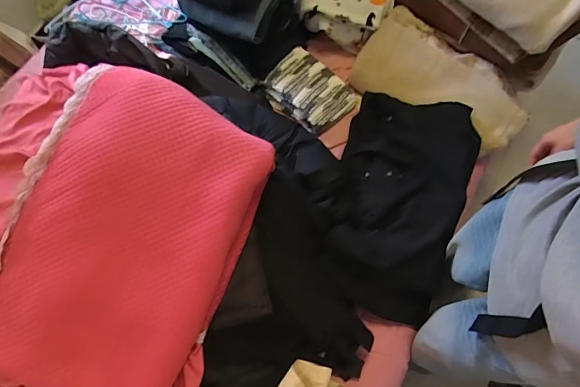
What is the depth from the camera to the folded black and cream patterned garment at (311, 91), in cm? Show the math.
Edges: (276, 65), (342, 119)
True size across the line of sight ~ 26.3 cm
Size in the image = sqrt((342 - 276)**2 + (119 - 65)**2) = 85 px
Focal length ~ 380 px
Depth = focal length * true size / size in the image = 380 * 26.3 / 85 = 117.6 cm
